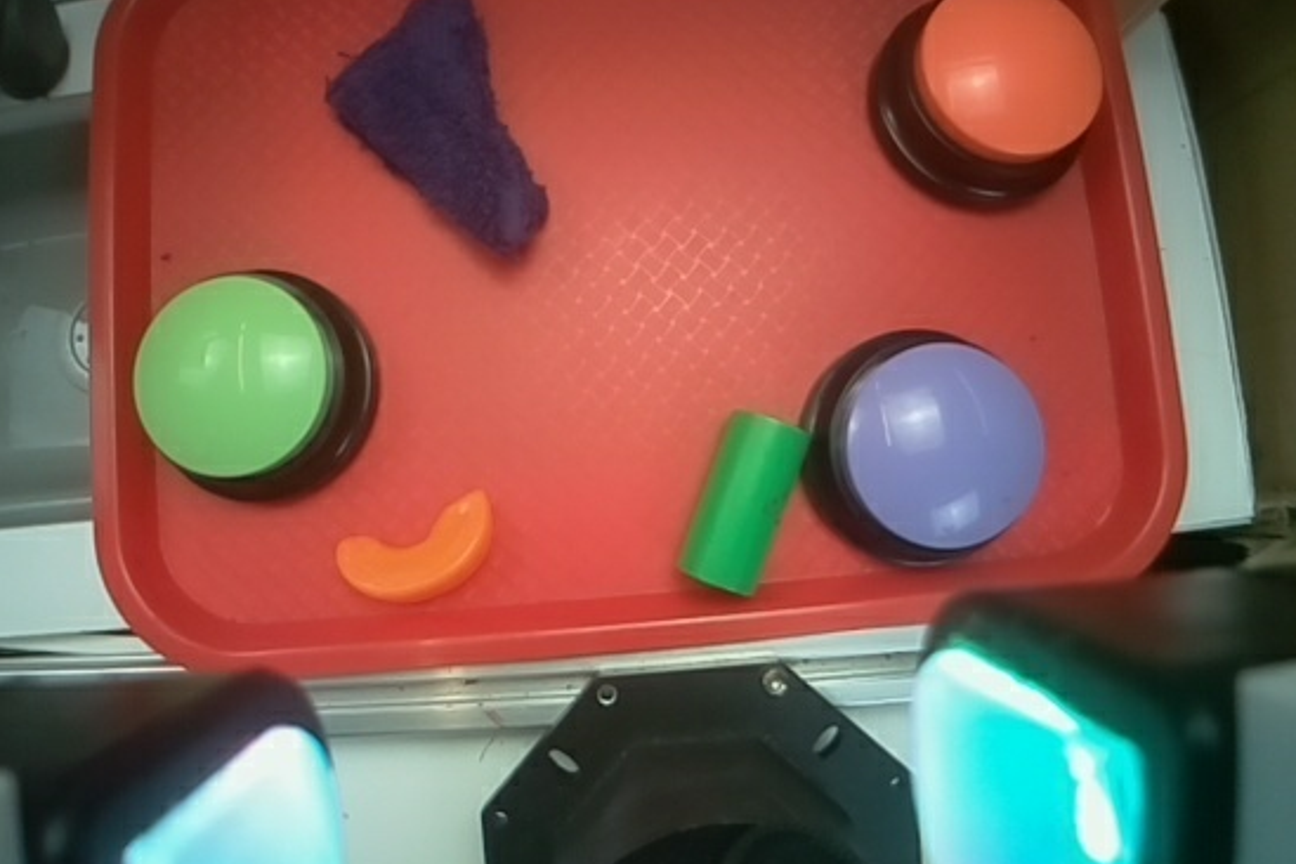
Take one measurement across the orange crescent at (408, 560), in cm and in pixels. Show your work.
Real size ≈ 5.6 cm
Opposite edges: (348, 583), (492, 530)
Size in pixels = √((492 - 348)² + (583 - 530)²) = 153 px
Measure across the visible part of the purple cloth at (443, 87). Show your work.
Real size ≈ 9.0 cm
Opposite edges: (389, 31), (544, 190)
Size in pixels = √((544 - 389)² + (190 - 31)²) = 222 px
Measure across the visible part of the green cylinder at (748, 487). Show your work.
Real size ≈ 6.2 cm
Opposite edges: (712, 586), (775, 418)
Size in pixels = √((775 - 712)² + (586 - 418)²) = 179 px
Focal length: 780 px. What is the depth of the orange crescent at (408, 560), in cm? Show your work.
Depth = focal length × real size / size in pixels = 780 × 5.6 / 153 = 28.5 cm
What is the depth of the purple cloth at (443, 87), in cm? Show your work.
Depth = focal length × real size / size in pixels = 780 × 9.0 / 222 = 31.6 cm
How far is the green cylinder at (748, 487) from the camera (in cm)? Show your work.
Depth = focal length × real size / size in pixels = 780 × 6.2 / 179 = 27.0 cm
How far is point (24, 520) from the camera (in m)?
0.299
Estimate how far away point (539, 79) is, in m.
0.309
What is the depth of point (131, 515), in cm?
28.3
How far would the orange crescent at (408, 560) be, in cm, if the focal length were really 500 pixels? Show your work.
Depth = focal length × real size / size in pixels = 500 × 5.6 / 153 = 18.3 cm
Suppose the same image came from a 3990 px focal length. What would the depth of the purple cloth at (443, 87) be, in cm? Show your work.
Depth = focal length × real size / size in pixels = 3990 × 9.0 / 222 = 161.8 cm
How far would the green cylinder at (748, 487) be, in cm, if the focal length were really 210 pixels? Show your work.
Depth = focal length × real size / size in pixels = 210 × 6.2 / 179 = 7.3 cm
